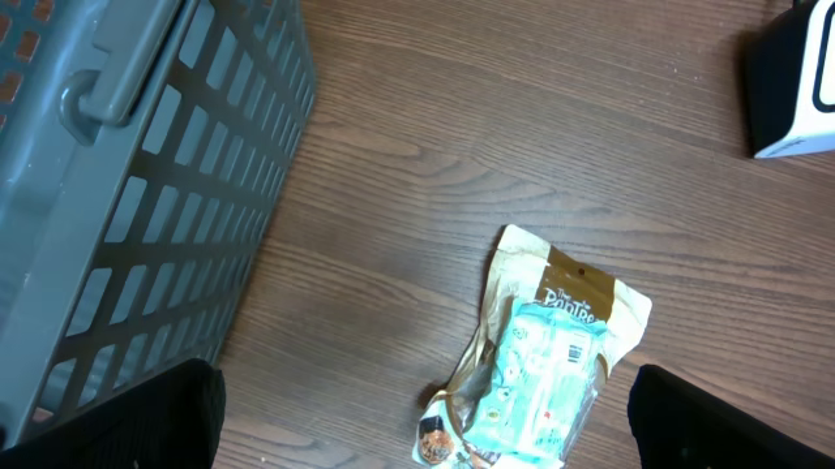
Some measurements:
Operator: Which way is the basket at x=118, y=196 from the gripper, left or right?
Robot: For the basket at x=118, y=196, it's left.
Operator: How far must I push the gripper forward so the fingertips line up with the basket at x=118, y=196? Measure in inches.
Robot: 2.3 in along the approach axis.
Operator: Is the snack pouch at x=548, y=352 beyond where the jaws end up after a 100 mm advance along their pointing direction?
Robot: yep
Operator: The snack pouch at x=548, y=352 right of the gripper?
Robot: yep
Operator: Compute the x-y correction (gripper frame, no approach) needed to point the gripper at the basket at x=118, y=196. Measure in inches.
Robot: The sideways and vertical offset from the gripper's axis to the basket at x=118, y=196 is 3.9 in to the left and 0.9 in up.
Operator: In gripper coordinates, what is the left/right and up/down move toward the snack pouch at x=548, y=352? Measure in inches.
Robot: You'd move 4.1 in to the right and 6.2 in down.
